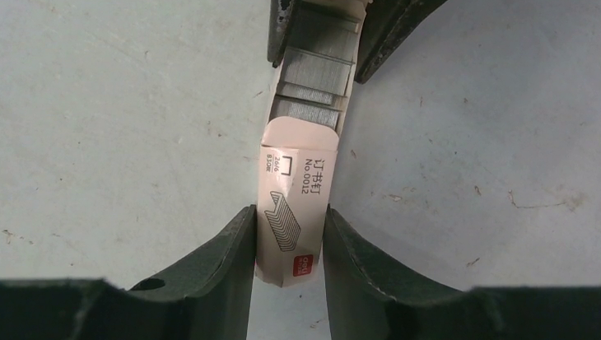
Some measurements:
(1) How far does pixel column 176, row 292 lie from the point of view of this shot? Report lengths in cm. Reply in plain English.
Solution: The estimated depth of pixel column 176, row 292 from the camera is 6.6 centimeters.
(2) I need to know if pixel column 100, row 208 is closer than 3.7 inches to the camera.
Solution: no
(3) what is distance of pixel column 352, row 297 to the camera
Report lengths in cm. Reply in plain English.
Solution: The depth of pixel column 352, row 297 is 7.5 centimeters.
